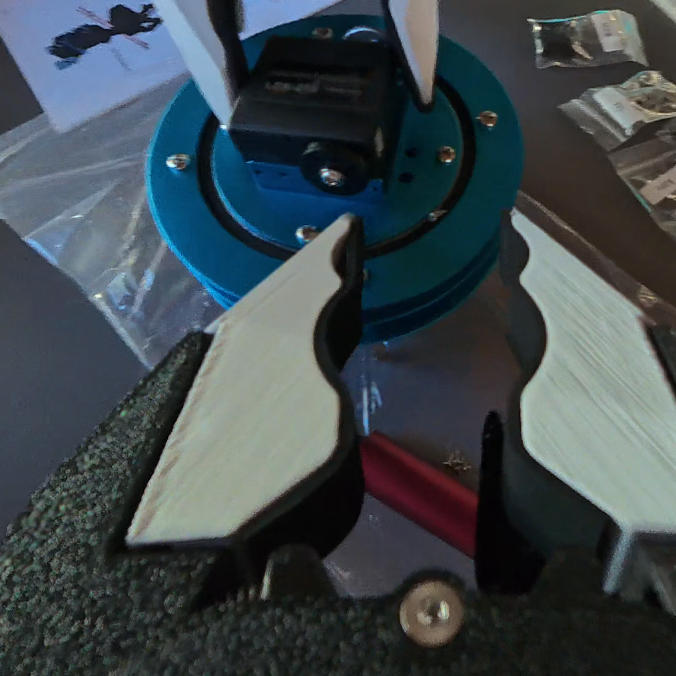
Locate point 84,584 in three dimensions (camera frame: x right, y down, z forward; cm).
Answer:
(-2.6, 2.5, 6.8)

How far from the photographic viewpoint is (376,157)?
0.143 metres

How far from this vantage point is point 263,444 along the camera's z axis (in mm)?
78

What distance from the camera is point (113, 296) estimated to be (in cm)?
25.3

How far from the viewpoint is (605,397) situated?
7.5cm

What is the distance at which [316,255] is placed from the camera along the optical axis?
0.375ft

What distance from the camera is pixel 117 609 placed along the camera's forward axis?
0.065 meters

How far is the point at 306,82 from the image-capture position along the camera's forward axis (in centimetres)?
14.9

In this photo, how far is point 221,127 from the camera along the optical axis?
0.178 metres

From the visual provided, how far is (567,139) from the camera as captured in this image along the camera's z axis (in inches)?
9.52
